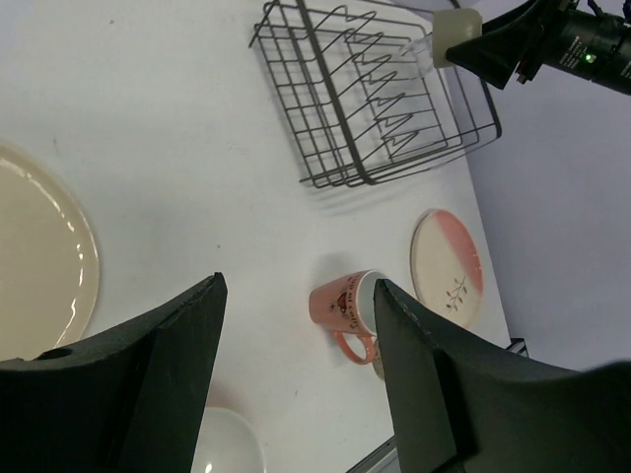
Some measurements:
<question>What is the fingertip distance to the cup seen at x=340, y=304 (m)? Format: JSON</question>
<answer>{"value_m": 0.257}</answer>
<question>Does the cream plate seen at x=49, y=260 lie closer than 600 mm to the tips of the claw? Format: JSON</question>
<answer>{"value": true}</answer>
